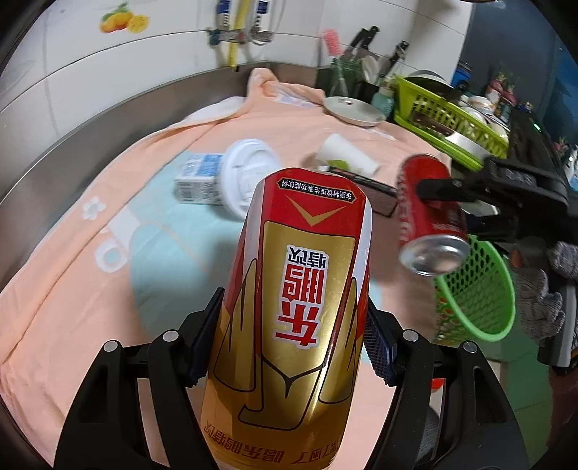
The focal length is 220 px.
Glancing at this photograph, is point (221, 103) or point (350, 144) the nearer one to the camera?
point (350, 144)

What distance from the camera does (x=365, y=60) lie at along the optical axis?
0.566 metres

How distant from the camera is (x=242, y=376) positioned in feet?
0.221

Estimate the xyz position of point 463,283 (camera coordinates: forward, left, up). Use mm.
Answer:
(445, -451, -129)

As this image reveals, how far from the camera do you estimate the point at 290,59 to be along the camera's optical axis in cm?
55.1

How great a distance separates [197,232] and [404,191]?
217 millimetres

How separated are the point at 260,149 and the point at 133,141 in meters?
0.259

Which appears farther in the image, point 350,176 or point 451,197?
point 350,176

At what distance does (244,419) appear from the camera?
60 millimetres

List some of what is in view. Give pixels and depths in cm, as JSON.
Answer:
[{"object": "gold can", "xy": [292, 318], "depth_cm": 7.5}]

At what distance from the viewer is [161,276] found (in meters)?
0.199

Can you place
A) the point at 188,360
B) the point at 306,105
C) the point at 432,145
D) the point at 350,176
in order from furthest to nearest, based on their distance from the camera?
the point at 306,105 > the point at 432,145 > the point at 350,176 > the point at 188,360

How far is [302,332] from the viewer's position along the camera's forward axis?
7.4 cm

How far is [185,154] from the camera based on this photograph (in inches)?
13.39

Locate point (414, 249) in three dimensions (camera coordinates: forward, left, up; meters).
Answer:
(0.140, -0.087, -0.011)

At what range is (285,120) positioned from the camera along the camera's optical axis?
46.9 cm

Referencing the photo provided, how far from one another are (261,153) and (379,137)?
386 millimetres

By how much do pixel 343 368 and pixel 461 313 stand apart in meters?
0.304
